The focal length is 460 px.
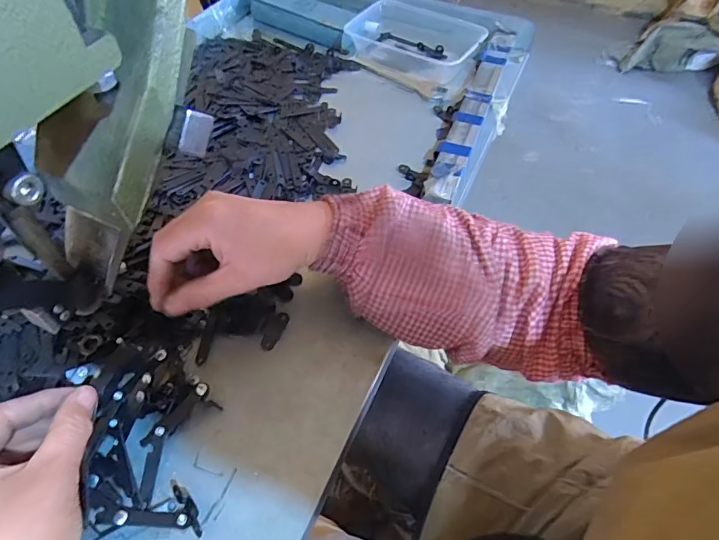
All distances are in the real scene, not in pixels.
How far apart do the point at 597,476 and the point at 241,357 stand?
36.1cm

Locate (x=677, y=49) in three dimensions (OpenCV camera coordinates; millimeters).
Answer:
(1382, -958, 2054)

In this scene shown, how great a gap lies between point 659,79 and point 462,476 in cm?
225.2

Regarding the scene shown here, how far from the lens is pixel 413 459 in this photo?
0.52 meters

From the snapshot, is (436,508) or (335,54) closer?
(436,508)

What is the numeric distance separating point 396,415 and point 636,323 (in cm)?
28.9

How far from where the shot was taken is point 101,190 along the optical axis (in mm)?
213

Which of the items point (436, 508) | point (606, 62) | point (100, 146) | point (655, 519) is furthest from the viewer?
point (606, 62)

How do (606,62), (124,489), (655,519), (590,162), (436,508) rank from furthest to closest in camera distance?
(606,62) → (590,162) → (436,508) → (124,489) → (655,519)

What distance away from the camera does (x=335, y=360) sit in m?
0.35

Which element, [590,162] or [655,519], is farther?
[590,162]

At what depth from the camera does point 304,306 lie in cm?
38.8

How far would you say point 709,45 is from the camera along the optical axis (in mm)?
2049

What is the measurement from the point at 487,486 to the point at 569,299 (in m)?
0.24

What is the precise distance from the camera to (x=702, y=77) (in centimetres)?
208.7

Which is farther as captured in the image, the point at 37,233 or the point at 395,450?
the point at 395,450

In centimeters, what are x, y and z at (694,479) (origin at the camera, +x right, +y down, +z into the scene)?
(15.4, 9.7, 21.7)

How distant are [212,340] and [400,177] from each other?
249mm

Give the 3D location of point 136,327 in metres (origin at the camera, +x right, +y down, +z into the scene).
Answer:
(-0.174, 0.045, 0.354)

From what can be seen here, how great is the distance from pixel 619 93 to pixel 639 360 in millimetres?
2044

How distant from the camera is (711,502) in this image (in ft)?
0.68

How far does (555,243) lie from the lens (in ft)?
1.21

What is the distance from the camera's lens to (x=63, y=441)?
0.24m
